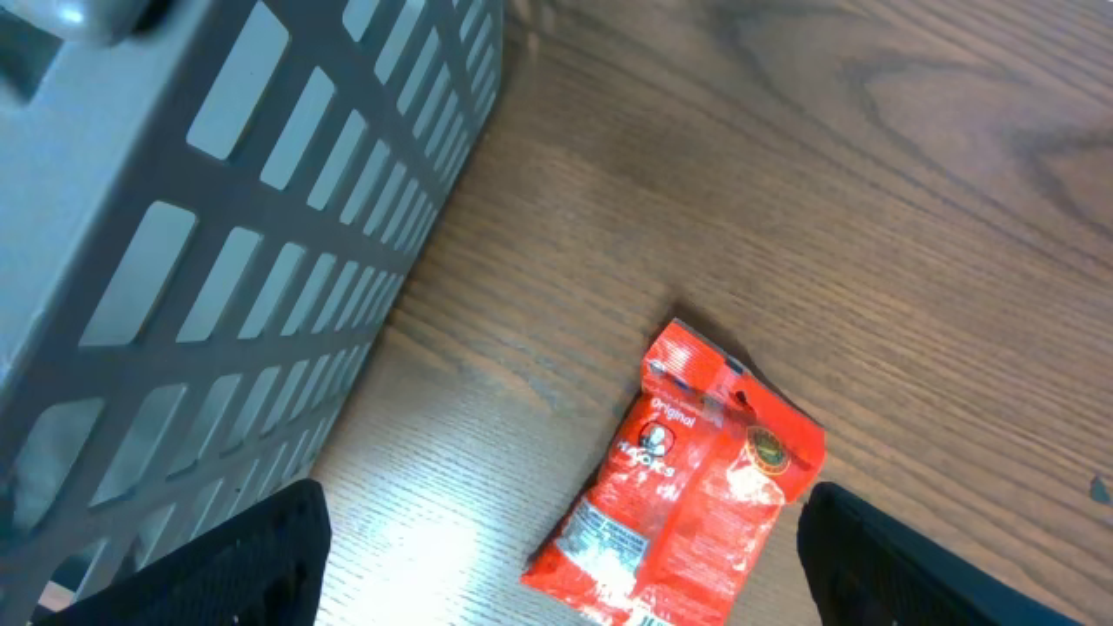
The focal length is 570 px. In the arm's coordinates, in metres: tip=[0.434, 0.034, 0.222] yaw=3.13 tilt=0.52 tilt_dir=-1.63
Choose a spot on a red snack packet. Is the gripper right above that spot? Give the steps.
Red snack packet: at (687, 479)
Where the gripper would land: (548, 399)
Offset right in the picture ≈ 0.071 m
Offset up in the picture ≈ -0.037 m
Picture right, in the arm's axes = (cos(yaw), sin(yaw)) = (cos(3.13), sin(3.13)) = (-1.000, 0.012)
Picture up, in the arm's axes = (-sin(yaw), cos(yaw)) = (-0.012, -1.000)
Move = offset right * picture right + offset up * picture up = 0.071 * (-1.000, 0.012) + (-0.037) * (-0.012, -1.000) = (-0.071, 0.038) m
New position = tip + move = (0.434, 0.034) + (-0.071, 0.038) = (0.363, 0.072) m
Length of the move = sqrt((-0.071)^2 + 0.038^2) = 0.081 m
Lined up (within 0.02 m)? 0.081 >= 0.02, so no
